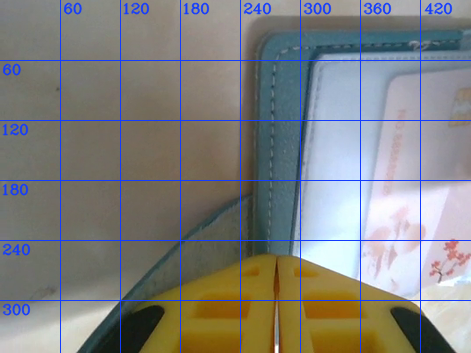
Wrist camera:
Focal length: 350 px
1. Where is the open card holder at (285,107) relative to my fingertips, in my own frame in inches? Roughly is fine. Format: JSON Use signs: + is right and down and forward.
{"right_in": 0, "down_in": -2, "forward_in": 0}
